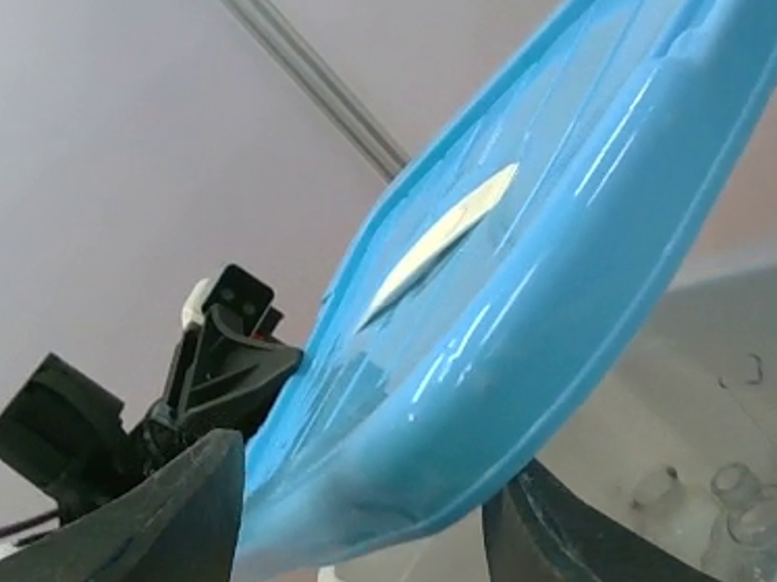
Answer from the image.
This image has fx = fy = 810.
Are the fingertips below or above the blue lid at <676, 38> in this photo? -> below
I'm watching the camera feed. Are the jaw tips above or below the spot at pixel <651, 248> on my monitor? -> below
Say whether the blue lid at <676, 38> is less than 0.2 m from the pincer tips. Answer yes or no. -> yes
